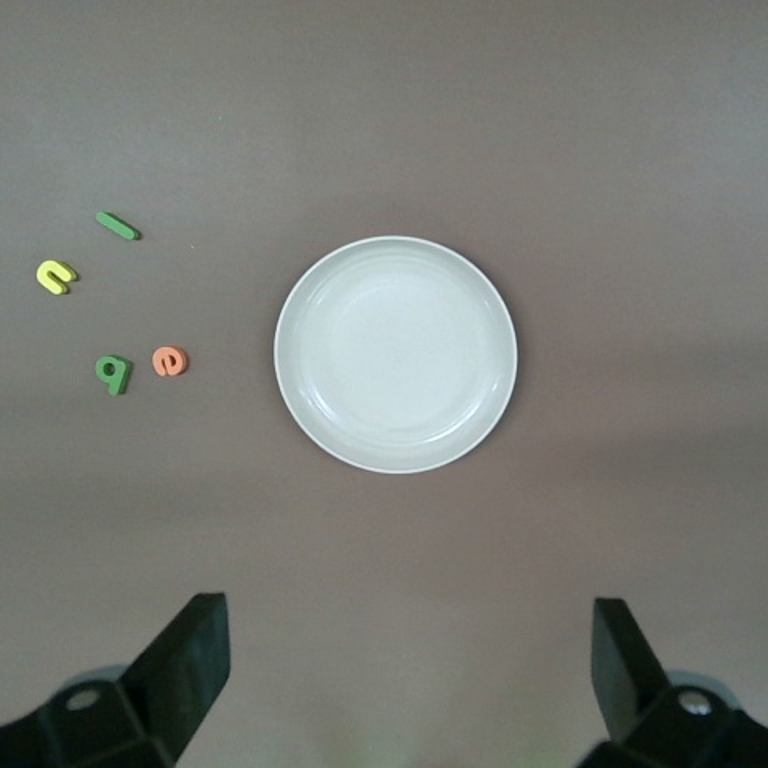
**Which direction, left or right, aligns the end effector with the empty beige plate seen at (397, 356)?**
left

**How far past the fingertips, in the pointing direction, is the empty beige plate in inches?**
14.5

**camera image wise should i go up or down to be aiming at the empty beige plate**
up

